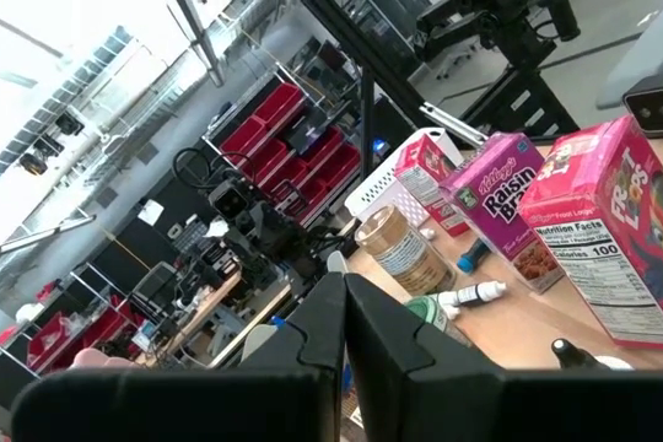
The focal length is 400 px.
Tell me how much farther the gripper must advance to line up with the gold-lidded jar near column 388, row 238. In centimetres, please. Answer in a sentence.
Along where the gripper points, the separation between its tips and the gold-lidded jar near column 388, row 238 is 29.5 cm.
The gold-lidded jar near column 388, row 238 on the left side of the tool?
No
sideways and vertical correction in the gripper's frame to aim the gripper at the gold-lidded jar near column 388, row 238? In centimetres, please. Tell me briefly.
It's 7.3 cm to the right and 10.3 cm down.
